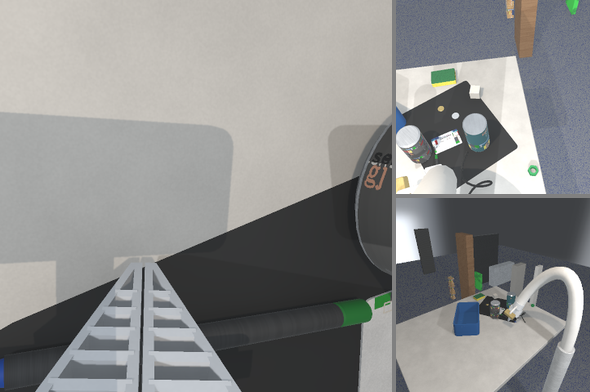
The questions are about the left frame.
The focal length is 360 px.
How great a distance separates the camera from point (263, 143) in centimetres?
11.0

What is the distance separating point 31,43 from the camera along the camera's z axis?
78 millimetres

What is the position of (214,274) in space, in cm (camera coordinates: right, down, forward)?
(0.6, 2.4, 11.4)

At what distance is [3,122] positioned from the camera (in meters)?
0.079

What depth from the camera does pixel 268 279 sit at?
12.3 cm

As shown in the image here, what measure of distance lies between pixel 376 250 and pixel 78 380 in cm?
10.4

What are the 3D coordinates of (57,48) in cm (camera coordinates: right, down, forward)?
(-3.2, -3.4, 8.1)

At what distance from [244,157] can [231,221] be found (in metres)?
0.020

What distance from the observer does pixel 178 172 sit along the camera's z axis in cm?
10.1

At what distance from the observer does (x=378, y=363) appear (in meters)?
0.157

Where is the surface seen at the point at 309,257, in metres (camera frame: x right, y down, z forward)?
(0.038, 0.021, 0.129)

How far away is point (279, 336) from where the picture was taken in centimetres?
12.0

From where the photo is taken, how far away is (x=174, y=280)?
0.108m

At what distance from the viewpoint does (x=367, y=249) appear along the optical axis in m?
0.129
